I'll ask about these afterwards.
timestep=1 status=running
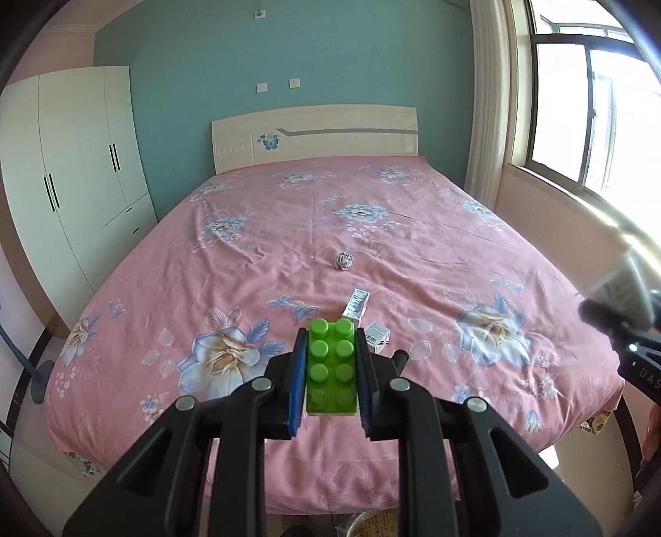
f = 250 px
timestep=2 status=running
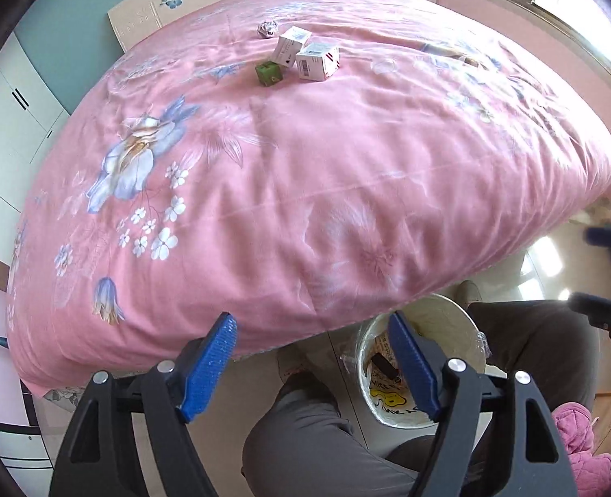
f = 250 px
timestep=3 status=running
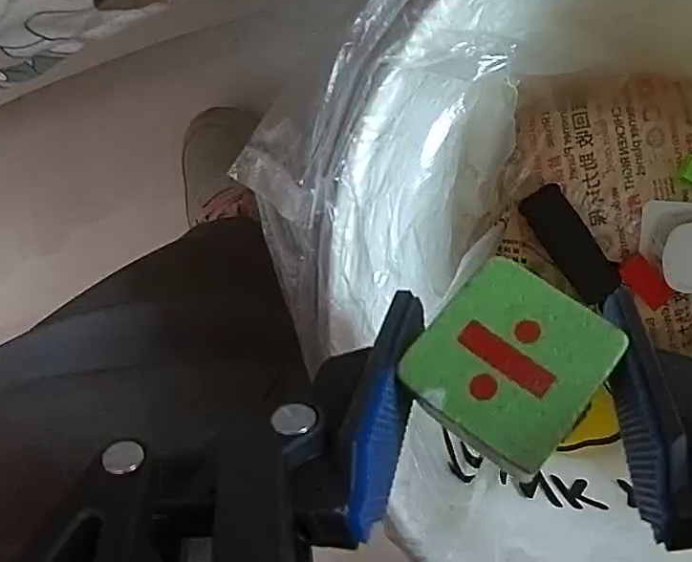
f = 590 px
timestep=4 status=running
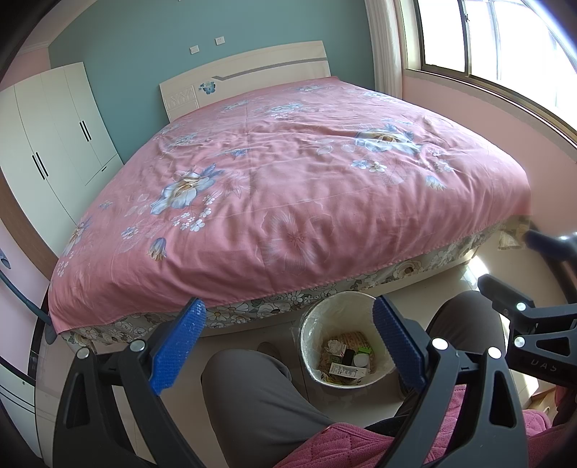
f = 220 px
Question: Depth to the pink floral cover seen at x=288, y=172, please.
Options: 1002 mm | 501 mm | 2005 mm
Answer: 501 mm

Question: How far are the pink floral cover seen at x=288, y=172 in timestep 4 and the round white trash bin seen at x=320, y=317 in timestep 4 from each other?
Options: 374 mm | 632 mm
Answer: 374 mm

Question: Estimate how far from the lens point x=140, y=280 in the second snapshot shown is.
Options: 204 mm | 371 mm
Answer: 204 mm

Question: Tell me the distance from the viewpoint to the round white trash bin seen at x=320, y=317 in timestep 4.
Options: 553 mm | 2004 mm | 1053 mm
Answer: 553 mm

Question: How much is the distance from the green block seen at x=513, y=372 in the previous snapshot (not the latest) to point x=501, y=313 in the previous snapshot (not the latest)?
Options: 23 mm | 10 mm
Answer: 10 mm

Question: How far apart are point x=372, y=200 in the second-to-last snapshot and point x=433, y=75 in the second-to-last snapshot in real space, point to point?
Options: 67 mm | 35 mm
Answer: 35 mm

